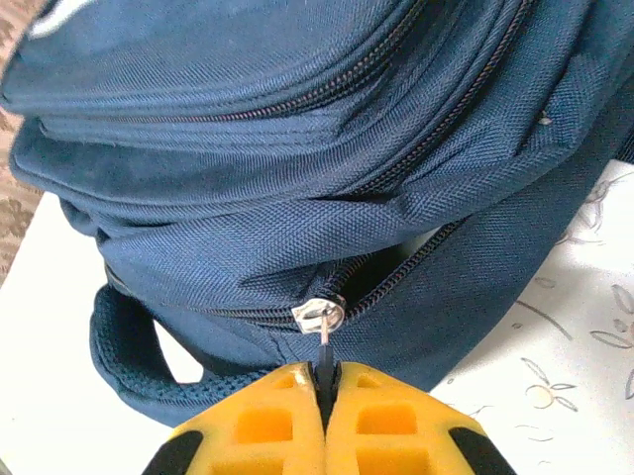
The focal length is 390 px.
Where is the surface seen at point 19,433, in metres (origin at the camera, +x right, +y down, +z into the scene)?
(-0.289, 0.189, 0.369)

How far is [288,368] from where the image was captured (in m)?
0.087

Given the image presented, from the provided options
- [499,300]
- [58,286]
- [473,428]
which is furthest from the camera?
[58,286]

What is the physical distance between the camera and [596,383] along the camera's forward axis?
127 mm

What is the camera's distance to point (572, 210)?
0.134 metres

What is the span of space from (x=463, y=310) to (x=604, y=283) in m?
0.056

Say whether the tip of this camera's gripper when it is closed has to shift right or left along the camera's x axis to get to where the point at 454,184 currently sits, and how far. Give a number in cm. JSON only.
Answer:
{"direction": "right", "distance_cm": 3.3}

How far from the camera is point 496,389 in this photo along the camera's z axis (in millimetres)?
144

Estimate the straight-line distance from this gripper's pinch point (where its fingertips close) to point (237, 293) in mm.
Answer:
31

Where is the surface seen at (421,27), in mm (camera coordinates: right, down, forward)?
(25, -53, 96)

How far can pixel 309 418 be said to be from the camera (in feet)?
0.217

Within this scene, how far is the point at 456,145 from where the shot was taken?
0.337ft

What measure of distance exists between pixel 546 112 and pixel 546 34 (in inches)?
0.87

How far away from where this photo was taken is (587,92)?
0.343ft

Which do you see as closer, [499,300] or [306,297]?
[306,297]

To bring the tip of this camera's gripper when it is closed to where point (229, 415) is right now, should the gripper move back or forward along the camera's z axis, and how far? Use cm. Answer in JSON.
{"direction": "back", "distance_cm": 2.5}

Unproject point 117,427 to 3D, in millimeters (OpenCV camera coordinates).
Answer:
(-148, 139, 279)

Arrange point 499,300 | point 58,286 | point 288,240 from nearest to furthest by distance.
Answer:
point 288,240 < point 499,300 < point 58,286

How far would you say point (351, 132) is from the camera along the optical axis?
0.324 feet

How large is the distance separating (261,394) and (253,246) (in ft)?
0.120

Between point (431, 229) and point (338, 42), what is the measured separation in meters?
0.052

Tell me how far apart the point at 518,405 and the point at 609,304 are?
0.048 m

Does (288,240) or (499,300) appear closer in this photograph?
(288,240)

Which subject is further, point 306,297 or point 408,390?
point 306,297

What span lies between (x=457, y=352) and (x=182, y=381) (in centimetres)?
18.8

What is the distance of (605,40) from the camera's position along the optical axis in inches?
4.30

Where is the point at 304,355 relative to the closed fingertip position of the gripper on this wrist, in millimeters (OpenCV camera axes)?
(-6, -1, 19)
